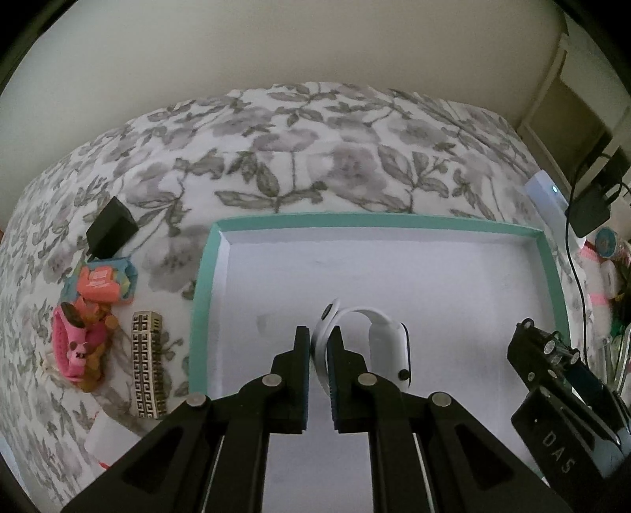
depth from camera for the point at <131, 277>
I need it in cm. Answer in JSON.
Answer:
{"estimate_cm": 16.6}
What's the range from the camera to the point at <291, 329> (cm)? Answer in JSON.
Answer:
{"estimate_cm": 15.6}
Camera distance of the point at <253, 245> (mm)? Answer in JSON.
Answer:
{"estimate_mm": 178}
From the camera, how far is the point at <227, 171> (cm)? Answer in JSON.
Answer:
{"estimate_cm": 20.3}
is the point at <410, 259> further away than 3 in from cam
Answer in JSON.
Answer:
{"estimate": true}
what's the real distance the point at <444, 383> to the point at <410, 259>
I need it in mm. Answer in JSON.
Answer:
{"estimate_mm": 95}
